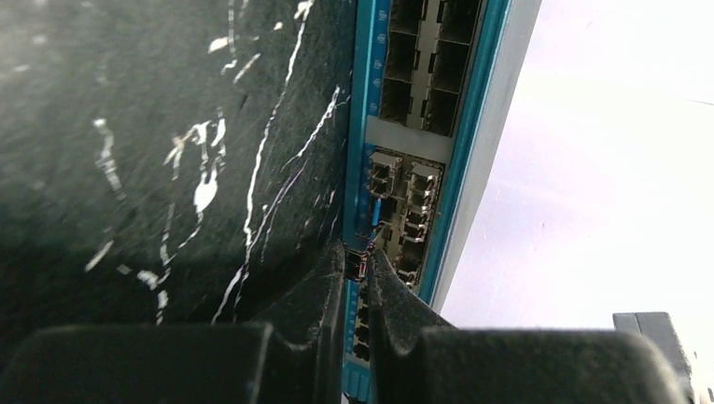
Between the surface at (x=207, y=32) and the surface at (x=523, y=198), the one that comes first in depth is the surface at (x=207, y=32).
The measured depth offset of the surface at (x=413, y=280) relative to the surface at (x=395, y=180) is 2.2 centimetres.
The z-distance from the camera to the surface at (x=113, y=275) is 6.6 centimetres.
